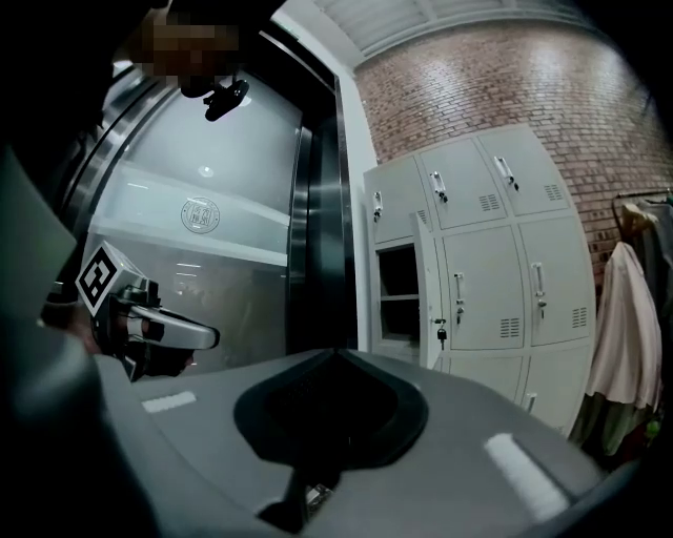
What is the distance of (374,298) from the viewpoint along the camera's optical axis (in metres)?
0.69

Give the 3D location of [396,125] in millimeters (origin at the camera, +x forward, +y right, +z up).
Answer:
(1170, 569, 1368)

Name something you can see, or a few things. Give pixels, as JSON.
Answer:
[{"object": "key", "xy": [441, 334]}]

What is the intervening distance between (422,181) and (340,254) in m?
0.50

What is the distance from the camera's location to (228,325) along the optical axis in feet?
1.45

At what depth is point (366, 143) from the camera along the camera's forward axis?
1.18 meters

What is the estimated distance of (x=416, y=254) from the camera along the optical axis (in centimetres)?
36.4

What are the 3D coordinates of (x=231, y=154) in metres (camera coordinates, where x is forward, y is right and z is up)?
(0.495, -0.430, 0.460)

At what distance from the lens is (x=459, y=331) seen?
0.45 meters

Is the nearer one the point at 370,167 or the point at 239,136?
the point at 239,136

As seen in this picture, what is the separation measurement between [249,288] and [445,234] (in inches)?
29.38

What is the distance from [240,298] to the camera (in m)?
0.49

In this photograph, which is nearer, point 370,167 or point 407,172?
point 407,172

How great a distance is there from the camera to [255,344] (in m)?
0.50

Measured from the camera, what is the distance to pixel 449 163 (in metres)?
0.53

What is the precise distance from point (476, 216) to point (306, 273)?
0.73m

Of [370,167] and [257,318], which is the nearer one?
[257,318]

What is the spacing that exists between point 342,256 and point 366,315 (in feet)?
1.01
